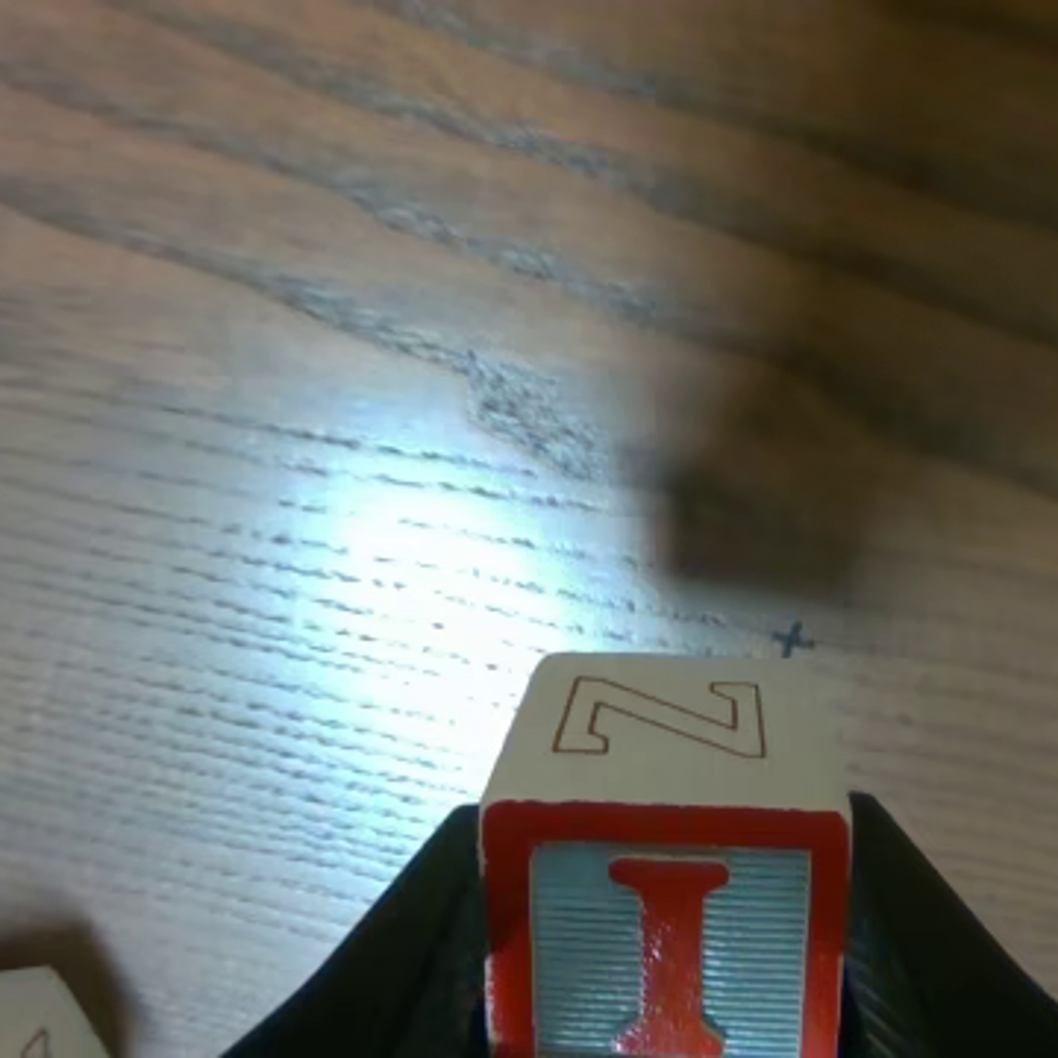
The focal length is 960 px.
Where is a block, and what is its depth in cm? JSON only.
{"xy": [665, 809], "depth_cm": 7.4}
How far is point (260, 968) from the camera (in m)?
0.167
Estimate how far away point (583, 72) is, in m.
0.109
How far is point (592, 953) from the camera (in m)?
0.077
